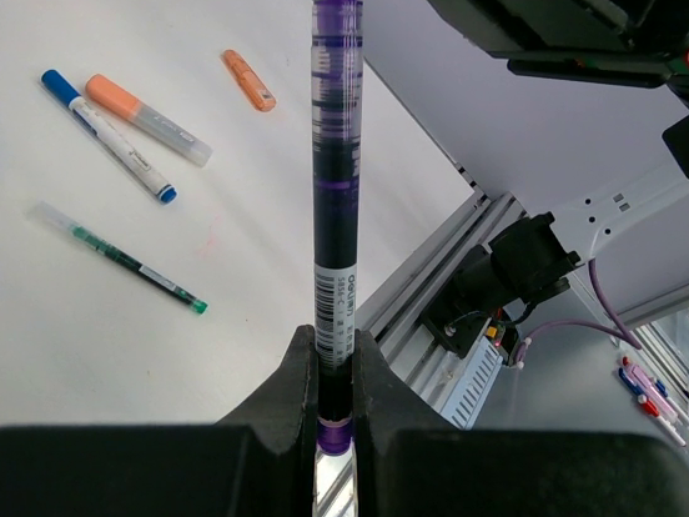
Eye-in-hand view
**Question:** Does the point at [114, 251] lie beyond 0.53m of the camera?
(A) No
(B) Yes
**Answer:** A

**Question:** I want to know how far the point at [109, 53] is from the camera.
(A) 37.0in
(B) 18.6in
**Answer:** B

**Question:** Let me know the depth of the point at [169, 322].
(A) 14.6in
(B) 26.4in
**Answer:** A

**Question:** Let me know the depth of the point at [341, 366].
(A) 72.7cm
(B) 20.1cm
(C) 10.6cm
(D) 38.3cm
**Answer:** C

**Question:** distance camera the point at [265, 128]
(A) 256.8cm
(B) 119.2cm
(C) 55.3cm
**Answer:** C

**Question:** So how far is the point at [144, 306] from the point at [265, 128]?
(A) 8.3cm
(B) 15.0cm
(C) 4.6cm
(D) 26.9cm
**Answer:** D

